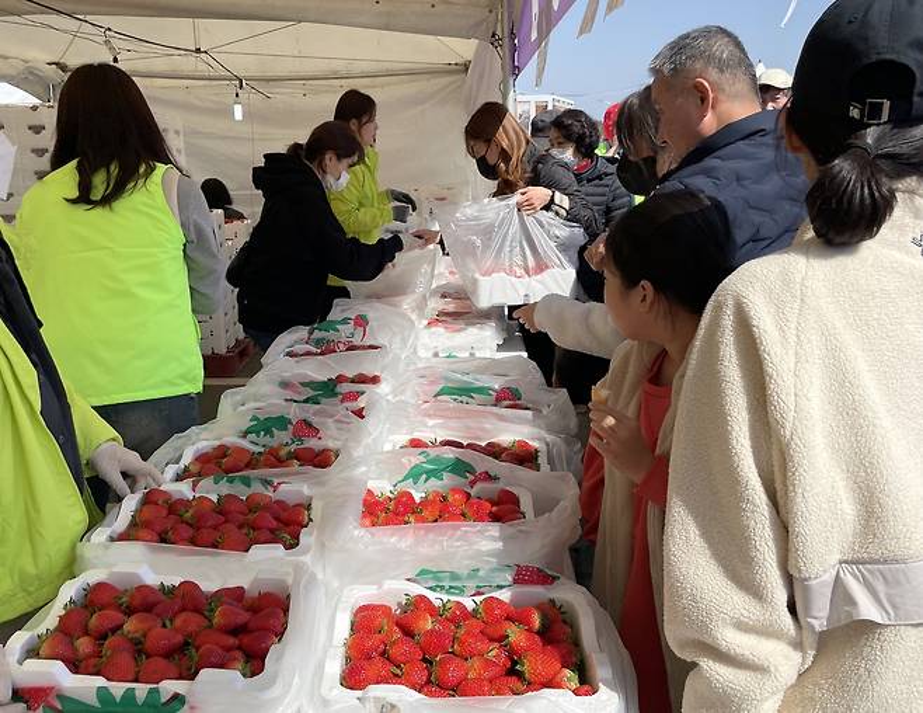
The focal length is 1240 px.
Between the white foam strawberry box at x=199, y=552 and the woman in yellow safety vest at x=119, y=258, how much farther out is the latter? From the viewpoint, the woman in yellow safety vest at x=119, y=258 is farther than the white foam strawberry box at x=199, y=552 by approximately 0.44 m.
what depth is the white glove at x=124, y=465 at In this image, the depth of the white glove at x=124, y=465 is roughly 2.33 m.
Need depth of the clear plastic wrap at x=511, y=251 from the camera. The estimated depth of the clear plastic wrap at x=511, y=251 from the camera is 3.72 m.
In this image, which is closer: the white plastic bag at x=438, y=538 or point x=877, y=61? Looking at the white plastic bag at x=438, y=538 and point x=877, y=61, the camera sits closer to point x=877, y=61.
